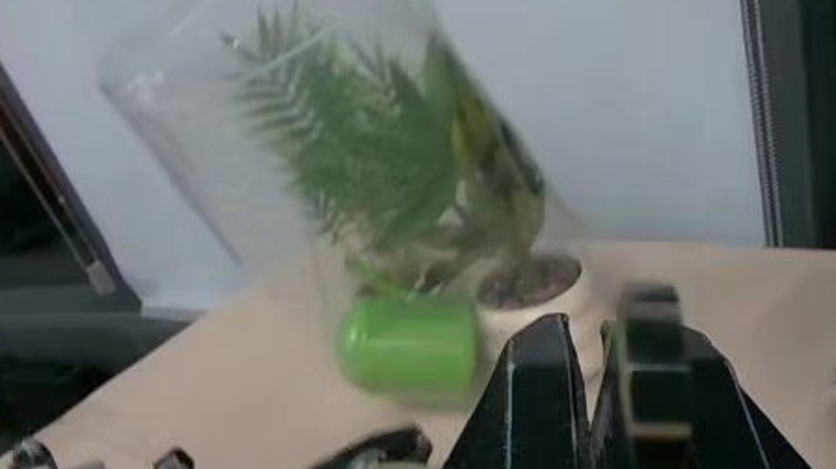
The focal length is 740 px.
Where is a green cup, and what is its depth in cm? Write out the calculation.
Location: (412, 339)
Opposite edges: (337, 348), (481, 348)
Apparent span = 481 - 337 = 144 px
Physical span: about 9.2 cm
Depth = focal length * physical span / apparent span = 740 * 9.2 / 144 = 47.3 cm
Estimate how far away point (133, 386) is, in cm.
70.2
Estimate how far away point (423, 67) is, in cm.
39.0
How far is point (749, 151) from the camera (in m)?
0.740
